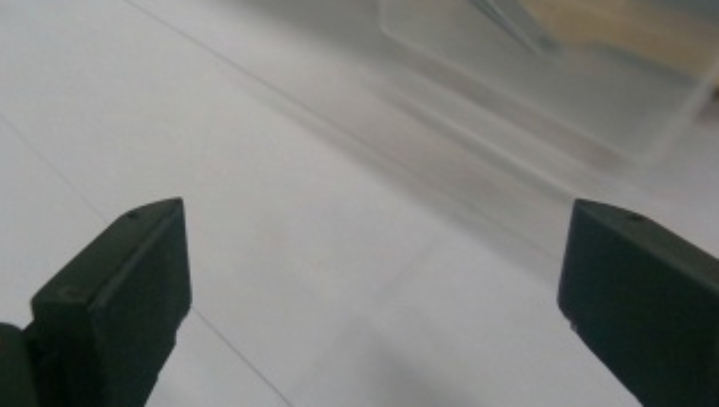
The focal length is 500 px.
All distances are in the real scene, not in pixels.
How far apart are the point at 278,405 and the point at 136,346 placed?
0.08 m

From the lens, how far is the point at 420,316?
0.16 meters

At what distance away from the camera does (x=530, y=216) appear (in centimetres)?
18.3

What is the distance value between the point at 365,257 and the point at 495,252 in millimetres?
45

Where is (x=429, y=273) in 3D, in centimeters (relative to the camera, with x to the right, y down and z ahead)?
(2.3, 2.4, 17.0)

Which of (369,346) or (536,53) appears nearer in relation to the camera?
(369,346)

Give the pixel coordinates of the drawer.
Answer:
(587, 33)

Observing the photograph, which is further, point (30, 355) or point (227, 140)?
point (227, 140)

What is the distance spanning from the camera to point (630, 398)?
0.15m

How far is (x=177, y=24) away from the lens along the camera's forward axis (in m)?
0.26

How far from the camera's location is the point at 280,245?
177 mm

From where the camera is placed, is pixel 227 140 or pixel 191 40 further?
pixel 191 40

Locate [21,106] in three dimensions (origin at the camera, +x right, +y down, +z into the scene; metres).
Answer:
(-0.158, -0.046, 0.222)

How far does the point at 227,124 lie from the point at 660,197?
0.563 feet

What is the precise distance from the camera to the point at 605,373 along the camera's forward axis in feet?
0.49

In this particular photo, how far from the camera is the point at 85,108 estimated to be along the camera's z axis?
221 mm

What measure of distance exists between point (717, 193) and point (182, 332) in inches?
7.70

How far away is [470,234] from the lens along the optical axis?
0.18 m
